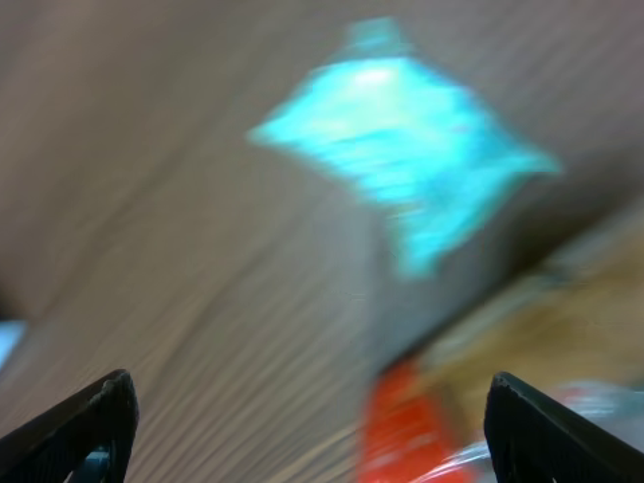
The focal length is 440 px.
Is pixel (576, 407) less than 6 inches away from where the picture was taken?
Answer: no
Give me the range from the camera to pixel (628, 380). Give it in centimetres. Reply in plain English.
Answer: From the lens, pixel (628, 380) is about 22.2 centimetres away.
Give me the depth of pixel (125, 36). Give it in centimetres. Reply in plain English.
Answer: Pixel (125, 36) is at a depth of 29.0 centimetres.
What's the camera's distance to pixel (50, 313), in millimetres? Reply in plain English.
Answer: The estimated depth of pixel (50, 313) from the camera is 336 millimetres.
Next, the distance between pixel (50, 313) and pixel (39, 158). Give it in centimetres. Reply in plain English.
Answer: The distance from pixel (50, 313) to pixel (39, 158) is 12.1 centimetres.
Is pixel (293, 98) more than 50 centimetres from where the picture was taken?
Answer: no
